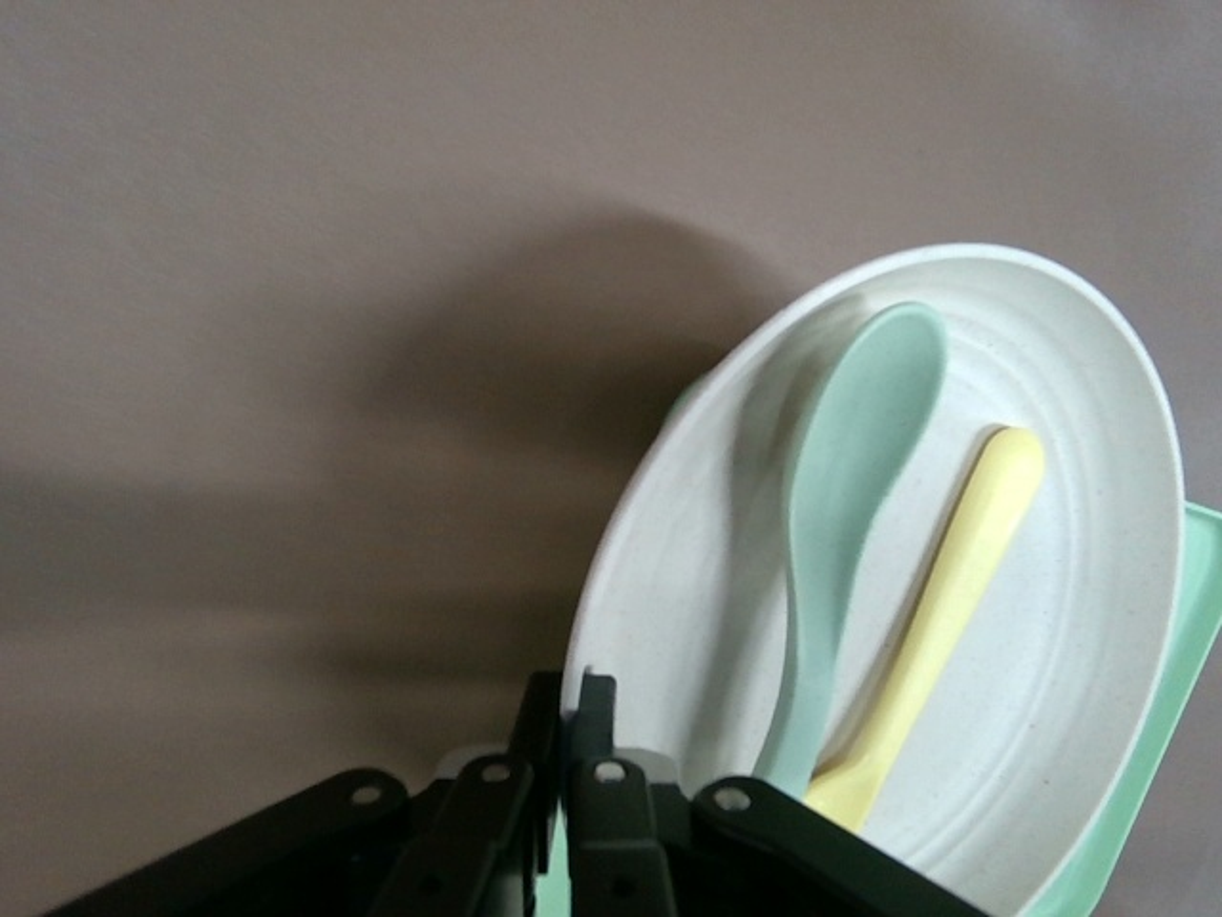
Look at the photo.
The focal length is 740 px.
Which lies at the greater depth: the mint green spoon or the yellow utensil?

the yellow utensil

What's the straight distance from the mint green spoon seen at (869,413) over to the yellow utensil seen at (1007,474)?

2.4in

